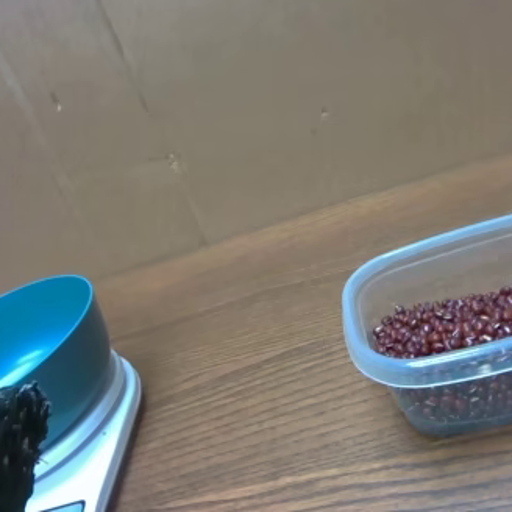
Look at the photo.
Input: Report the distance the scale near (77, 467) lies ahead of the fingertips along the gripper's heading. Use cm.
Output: 17.0 cm
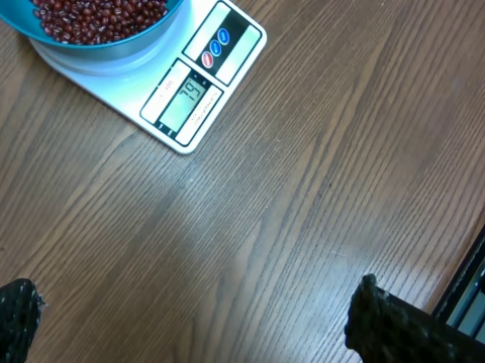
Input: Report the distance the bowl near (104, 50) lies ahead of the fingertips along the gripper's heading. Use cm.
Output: 18.6 cm
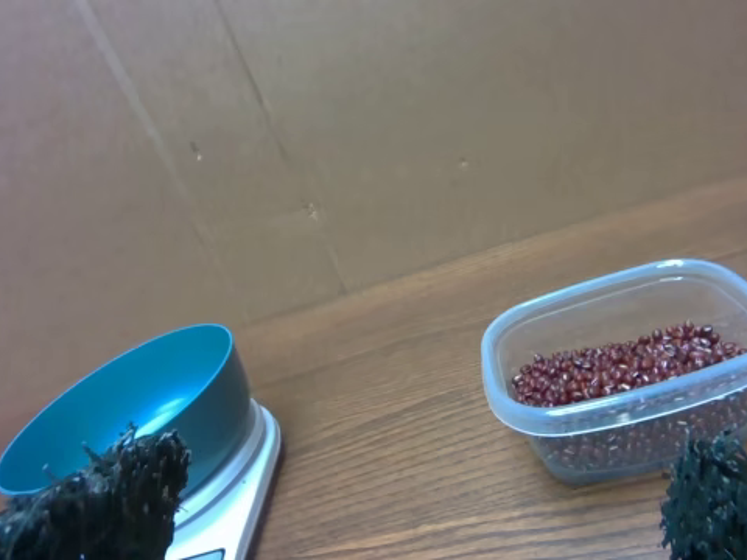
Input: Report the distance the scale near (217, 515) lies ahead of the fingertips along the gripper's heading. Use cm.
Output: 17.0 cm
